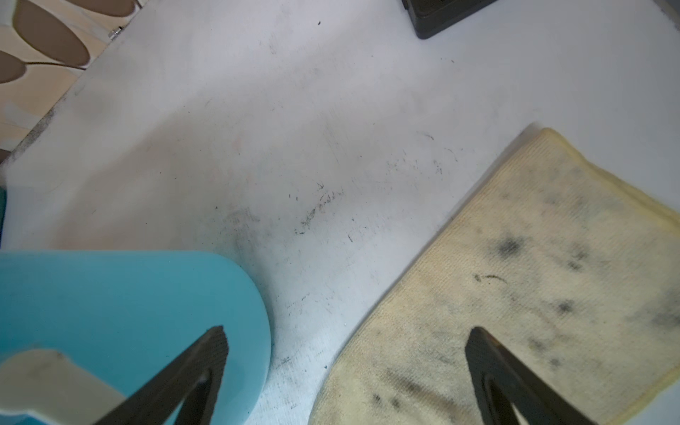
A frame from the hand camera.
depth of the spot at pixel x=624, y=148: 0.165 meters
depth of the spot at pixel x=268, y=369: 0.237 meters
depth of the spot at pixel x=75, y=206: 0.373 meters
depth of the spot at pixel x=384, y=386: 0.196 meters
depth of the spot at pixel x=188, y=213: 0.293 meters
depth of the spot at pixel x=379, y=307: 0.205 meters
